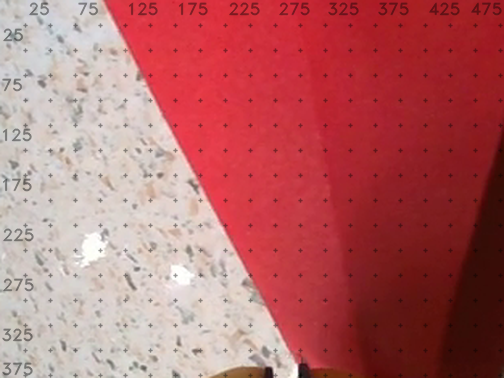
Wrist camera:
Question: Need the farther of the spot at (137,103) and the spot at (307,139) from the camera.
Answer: The spot at (137,103)

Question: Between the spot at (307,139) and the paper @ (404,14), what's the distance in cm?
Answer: 2.4 cm

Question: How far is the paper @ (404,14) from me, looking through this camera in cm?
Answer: 7.3 cm

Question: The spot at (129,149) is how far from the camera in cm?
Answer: 12.4 cm

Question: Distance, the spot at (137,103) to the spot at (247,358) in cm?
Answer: 5.2 cm

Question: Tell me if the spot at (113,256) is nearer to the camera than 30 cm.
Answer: Yes

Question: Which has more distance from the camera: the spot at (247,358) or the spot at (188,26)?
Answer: The spot at (247,358)

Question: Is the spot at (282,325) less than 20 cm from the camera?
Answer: Yes

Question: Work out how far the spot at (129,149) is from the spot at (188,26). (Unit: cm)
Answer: 3.3 cm

